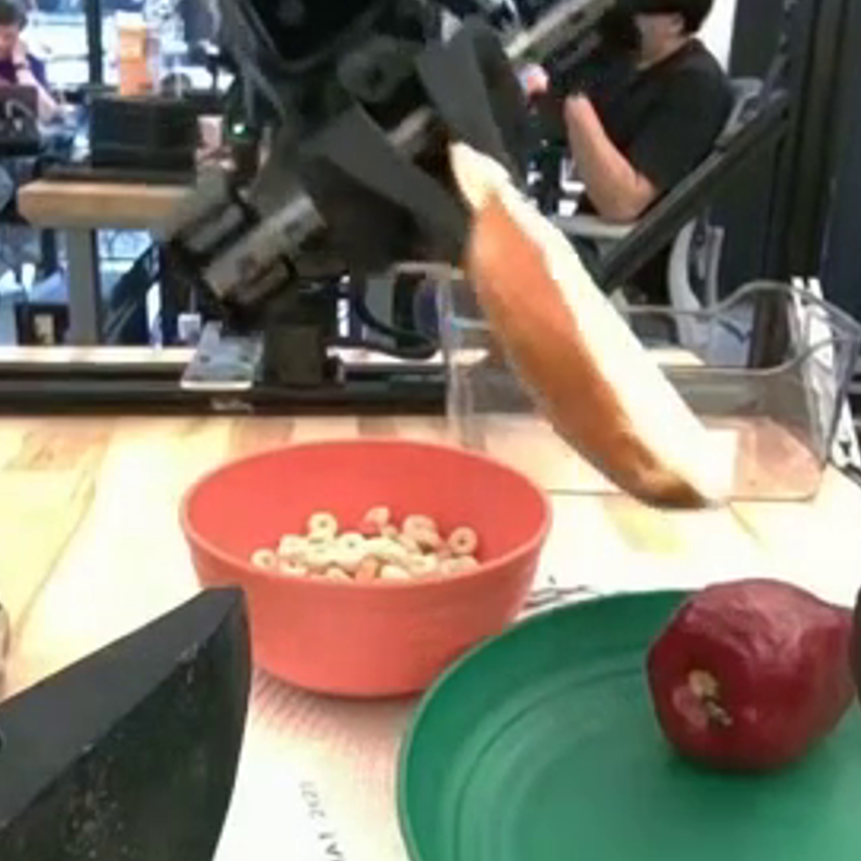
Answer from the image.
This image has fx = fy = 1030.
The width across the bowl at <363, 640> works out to one hundred twenty-five millimetres.
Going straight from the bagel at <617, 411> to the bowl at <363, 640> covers one hundred sixty-one millimetres.
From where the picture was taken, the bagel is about two hundred forty-six millimetres away.
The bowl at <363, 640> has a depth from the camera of three hundred sixty-seven millimetres.
